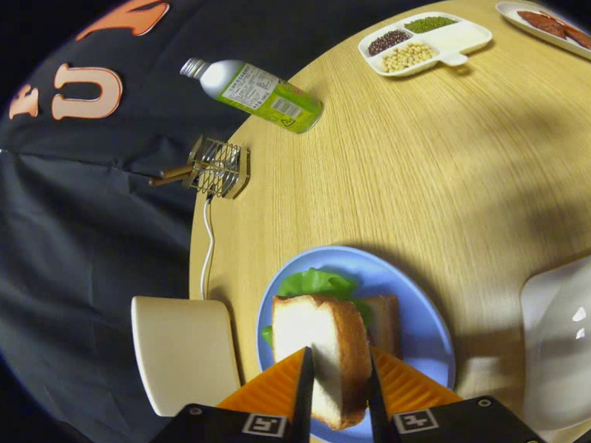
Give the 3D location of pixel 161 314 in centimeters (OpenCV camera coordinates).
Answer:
(-19.2, 13.8, 29.1)

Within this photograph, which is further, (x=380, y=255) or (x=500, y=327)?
(x=380, y=255)

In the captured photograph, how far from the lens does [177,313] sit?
30.8 cm

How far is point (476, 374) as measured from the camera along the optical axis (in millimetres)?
99

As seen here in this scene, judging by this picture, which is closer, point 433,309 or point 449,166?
point 433,309

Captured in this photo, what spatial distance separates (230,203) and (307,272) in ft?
1.06

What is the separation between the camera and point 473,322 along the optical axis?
11.6 centimetres

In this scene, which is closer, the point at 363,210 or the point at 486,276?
the point at 486,276

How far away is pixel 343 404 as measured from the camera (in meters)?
0.09

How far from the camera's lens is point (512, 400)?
0.07 m

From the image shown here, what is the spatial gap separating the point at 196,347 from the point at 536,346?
0.38 meters

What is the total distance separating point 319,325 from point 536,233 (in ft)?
0.48

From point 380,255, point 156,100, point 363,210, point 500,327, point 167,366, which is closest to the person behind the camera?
point 500,327

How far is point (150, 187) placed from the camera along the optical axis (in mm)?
873

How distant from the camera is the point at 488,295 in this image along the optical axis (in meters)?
0.11

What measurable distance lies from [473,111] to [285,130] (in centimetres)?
28.5

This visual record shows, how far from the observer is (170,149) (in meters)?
0.87

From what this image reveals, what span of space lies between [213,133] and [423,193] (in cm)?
84.2

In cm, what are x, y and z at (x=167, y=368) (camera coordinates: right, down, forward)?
(-18.5, 21.6, 25.2)

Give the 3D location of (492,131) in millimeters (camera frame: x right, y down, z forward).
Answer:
(138, -83, 132)

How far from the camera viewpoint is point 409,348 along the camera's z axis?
13.5 centimetres

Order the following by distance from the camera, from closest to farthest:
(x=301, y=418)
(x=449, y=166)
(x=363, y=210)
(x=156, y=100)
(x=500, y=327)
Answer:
(x=301, y=418)
(x=500, y=327)
(x=449, y=166)
(x=363, y=210)
(x=156, y=100)

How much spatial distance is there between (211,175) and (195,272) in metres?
0.29
